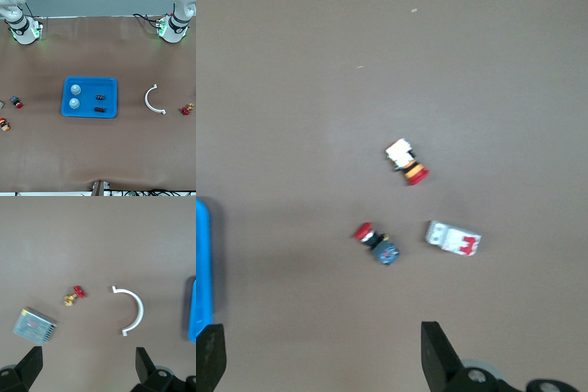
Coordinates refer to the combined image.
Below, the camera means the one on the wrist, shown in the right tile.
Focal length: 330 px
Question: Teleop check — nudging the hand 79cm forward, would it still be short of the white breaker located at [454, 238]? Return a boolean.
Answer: False

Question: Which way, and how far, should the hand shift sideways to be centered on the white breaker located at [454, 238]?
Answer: Right by 18.9cm

